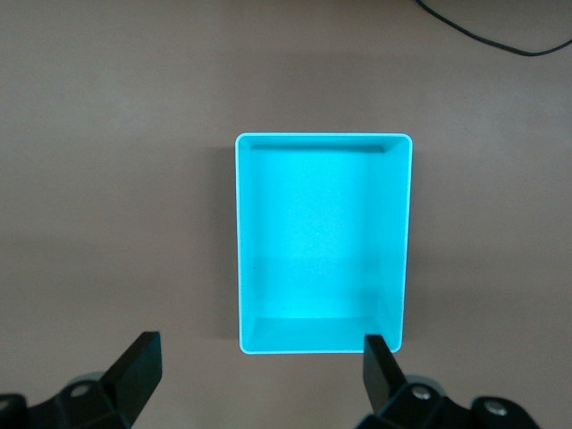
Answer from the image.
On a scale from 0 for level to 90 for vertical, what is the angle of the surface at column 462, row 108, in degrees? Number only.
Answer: 0
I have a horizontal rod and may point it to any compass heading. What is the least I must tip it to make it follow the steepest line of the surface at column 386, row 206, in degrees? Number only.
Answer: 80
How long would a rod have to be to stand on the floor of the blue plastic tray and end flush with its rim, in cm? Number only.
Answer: 10
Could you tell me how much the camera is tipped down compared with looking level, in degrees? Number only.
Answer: 82
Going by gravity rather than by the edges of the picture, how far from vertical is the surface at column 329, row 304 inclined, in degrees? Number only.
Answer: 89
